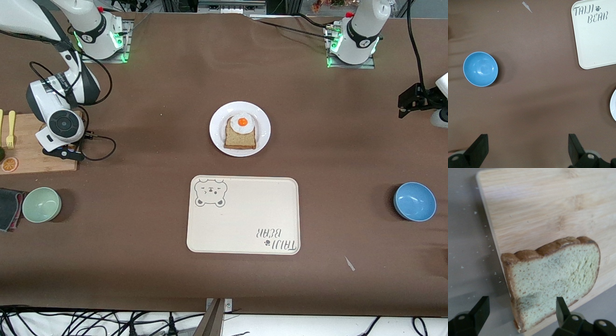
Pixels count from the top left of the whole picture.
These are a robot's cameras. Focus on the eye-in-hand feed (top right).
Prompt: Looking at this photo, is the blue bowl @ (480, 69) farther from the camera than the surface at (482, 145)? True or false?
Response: True

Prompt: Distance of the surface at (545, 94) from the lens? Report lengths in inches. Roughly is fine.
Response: Approx. 23 inches

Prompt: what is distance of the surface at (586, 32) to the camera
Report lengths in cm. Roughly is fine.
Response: Approx. 54 centimeters

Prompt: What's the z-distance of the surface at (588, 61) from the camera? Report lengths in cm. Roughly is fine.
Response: Approx. 55 centimeters

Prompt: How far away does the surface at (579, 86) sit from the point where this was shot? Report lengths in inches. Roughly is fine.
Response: Approx. 22 inches

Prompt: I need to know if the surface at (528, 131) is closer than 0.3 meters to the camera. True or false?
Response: False

